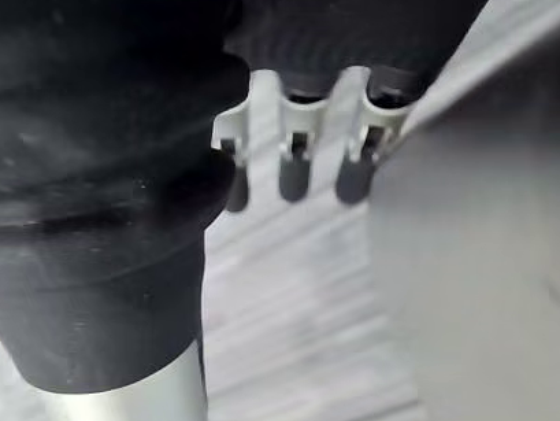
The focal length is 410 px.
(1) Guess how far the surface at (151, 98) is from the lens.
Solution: The surface at (151, 98) appears at a camera distance of 50 millimetres.
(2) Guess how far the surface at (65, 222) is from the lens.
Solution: The surface at (65, 222) appears at a camera distance of 49 millimetres.
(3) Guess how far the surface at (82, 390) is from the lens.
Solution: The surface at (82, 390) appears at a camera distance of 74 millimetres.
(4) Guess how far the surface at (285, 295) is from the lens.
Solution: The surface at (285, 295) appears at a camera distance of 604 millimetres.
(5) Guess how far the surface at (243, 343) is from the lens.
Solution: The surface at (243, 343) appears at a camera distance of 623 millimetres.
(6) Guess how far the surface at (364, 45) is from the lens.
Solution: The surface at (364, 45) appears at a camera distance of 84 millimetres.
